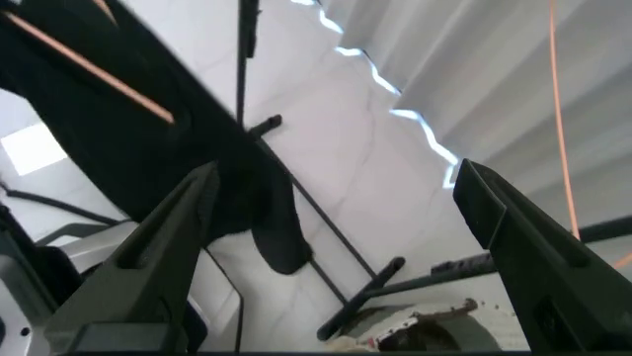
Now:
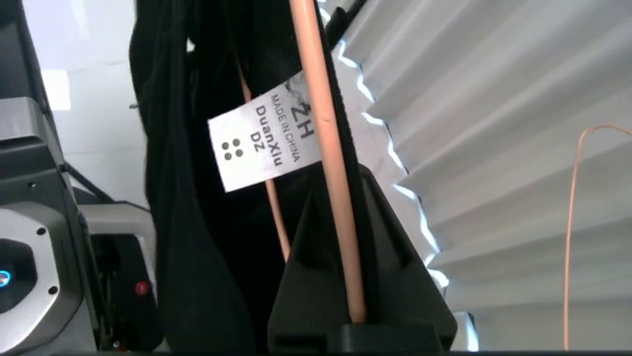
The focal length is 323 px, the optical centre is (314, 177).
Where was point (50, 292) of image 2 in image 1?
[23, 334]
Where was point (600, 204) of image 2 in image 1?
[611, 49]
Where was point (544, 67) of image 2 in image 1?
out of view
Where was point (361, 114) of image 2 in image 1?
[335, 50]
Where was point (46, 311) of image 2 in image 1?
[26, 354]
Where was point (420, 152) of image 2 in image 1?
[405, 67]
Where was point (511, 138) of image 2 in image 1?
[493, 15]
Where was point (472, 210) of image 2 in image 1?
[476, 107]
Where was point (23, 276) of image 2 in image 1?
out of view
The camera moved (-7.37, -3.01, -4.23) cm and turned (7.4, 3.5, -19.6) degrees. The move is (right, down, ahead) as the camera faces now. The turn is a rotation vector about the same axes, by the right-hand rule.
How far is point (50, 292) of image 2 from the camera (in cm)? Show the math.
Same point in image 1: (23, 334)
Lens distortion: small
Corrected for the turn = (23, 334) rotated by (-7.4, -3.5, 19.6) degrees = (-82, 273)
Disparity in x = -82 - 50 = -132 px
Pixels from centre = -82 - 314 = -396 px
Depth = (focal length * move right - pixels from centre * move ahead) / disparity = (323 * (-7.37) - (-396) * (-4.23)) / (-132) = (-2380.51 - 1675.08) / (-132) = -4055.59 / (-132) = 30.7 cm
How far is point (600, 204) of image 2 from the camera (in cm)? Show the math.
Same point in image 1: (611, 49)
Lens distortion: too large to triangulate
Depth: about 88.5 cm
